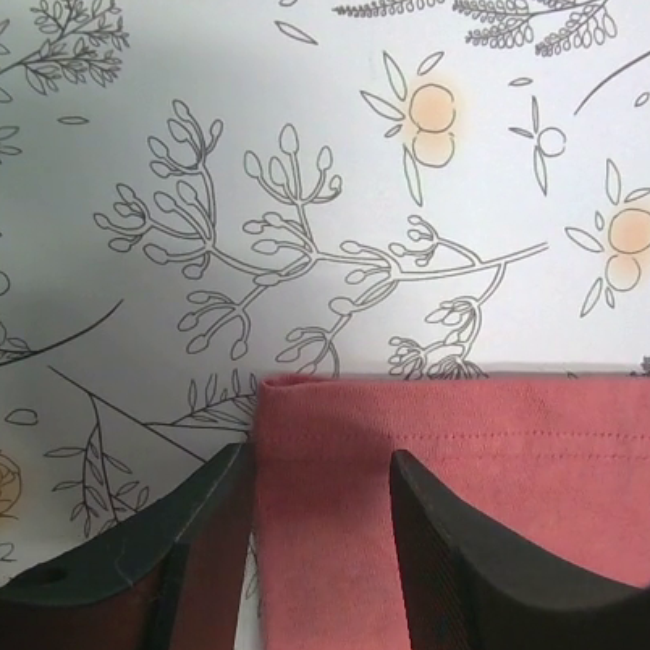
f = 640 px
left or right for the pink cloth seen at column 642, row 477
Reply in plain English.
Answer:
The answer is right.
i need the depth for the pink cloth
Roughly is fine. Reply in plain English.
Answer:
Estimated at 7 in.
